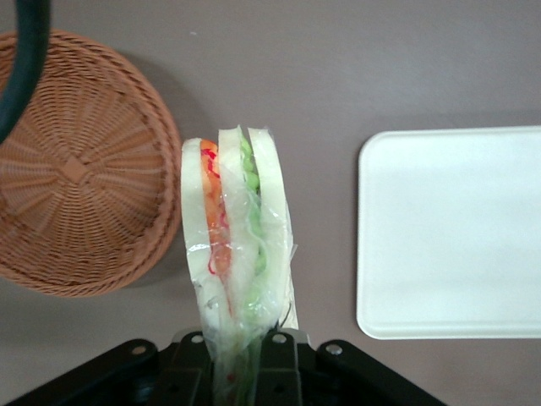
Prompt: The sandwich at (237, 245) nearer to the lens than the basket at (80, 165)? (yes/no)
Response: yes

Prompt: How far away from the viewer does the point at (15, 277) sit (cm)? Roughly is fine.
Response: 39 centimeters

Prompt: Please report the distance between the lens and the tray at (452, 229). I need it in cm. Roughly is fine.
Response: 40 centimeters

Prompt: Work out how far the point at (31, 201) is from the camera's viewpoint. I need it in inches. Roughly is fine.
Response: 16 inches

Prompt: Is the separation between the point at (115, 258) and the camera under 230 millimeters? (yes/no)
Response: no

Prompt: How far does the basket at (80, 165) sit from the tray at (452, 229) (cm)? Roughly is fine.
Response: 46 centimeters

